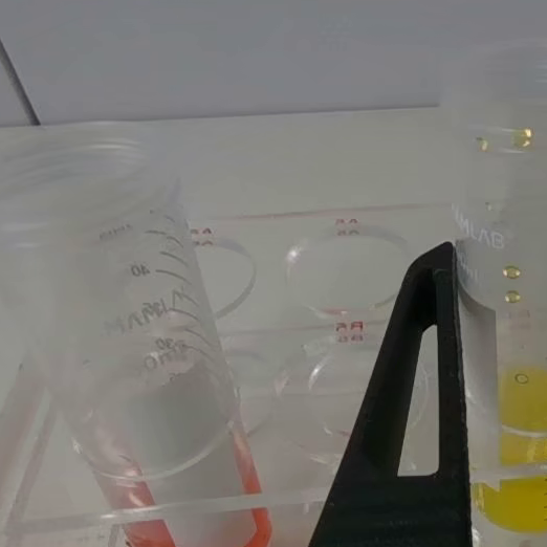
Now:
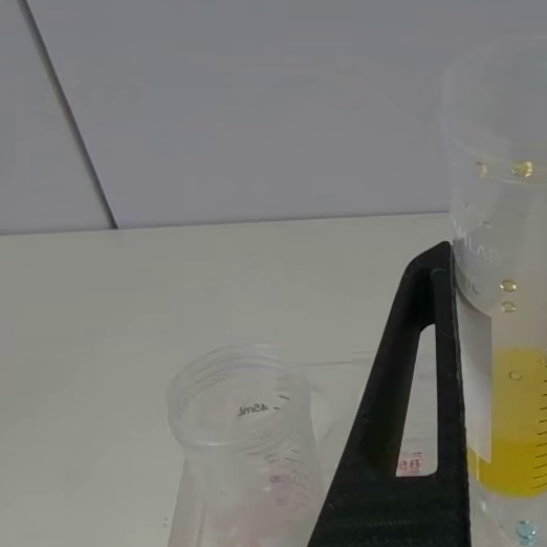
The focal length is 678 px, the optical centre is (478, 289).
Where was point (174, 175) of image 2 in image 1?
[103, 59]
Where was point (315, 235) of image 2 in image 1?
[274, 134]
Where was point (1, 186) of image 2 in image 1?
out of view
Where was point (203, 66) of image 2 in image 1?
out of view
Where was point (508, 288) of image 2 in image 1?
moved
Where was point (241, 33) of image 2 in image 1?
out of view
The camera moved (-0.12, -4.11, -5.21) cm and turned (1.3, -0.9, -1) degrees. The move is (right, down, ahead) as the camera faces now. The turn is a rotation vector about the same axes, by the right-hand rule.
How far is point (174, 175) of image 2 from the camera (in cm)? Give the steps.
In image 1: (103, 59)
Lens distortion: small
With the camera's turn undone = (103, 59) rotated by (-1.3, 0.9, 1) degrees = (123, 72)
Parallax in y = 72 - 175 = -103 px
Pixels from centre = 72 - 289 = -217 px
Depth = (focal length * move down - pixels from centre * move ahead) / parallax = (678 * (-4.11) - (-217) * (-5.21)) / (-103) = (-2786.58 - 1130.57) / (-103) = -3917.15 / (-103) = 38.0 cm
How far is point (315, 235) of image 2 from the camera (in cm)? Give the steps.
In image 1: (274, 134)
Lens distortion: small
With the camera's turn undone = (274, 134) rotated by (-1.3, 0.9, 1) degrees = (289, 147)
Parallax in y = 147 - 235 = -88 px
Pixels from centre = 147 - 289 = -142 px
Depth = (focal length * move down - pixels from centre * move ahead) / parallax = (678 * (-4.11) - (-142) * (-5.21)) / (-88) = (-2786.58 - 739.82) / (-88) = -3526.4 / (-88) = 40.1 cm
